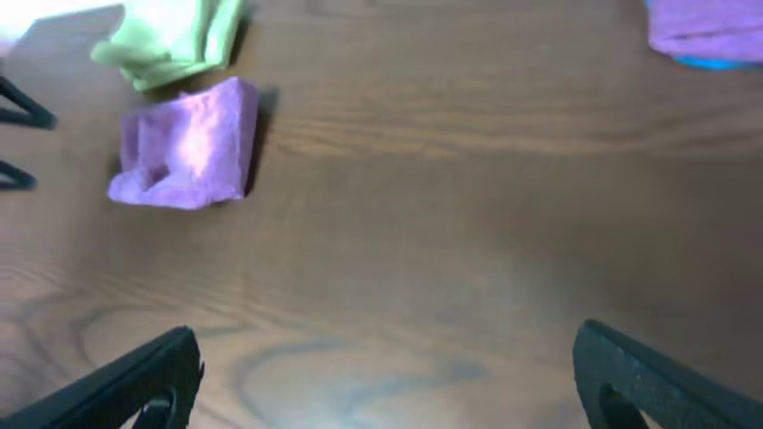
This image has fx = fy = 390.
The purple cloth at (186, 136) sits 41.3 centimeters from the gripper's fingertips.
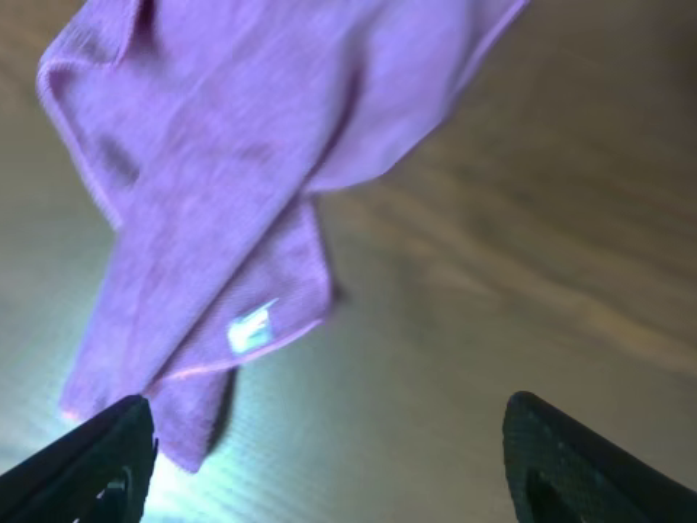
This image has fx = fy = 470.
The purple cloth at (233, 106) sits 19.7 centimeters from the gripper's fingertips.
